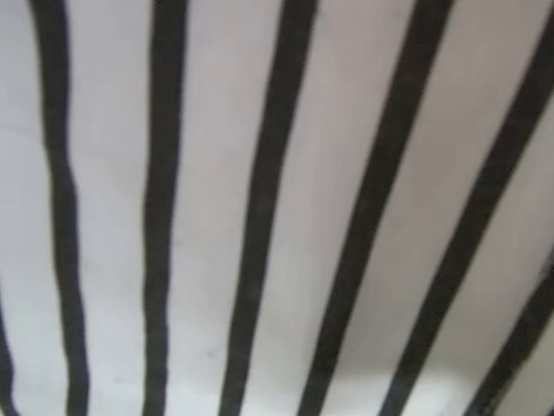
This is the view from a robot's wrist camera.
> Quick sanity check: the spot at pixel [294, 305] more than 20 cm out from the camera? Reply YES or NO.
NO
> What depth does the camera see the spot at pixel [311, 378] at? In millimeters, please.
104 mm
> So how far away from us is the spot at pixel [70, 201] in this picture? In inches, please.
3.8 in
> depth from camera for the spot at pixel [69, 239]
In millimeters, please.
102 mm
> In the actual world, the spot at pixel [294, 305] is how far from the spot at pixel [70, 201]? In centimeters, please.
4.7 cm
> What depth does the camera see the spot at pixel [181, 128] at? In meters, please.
0.082 m
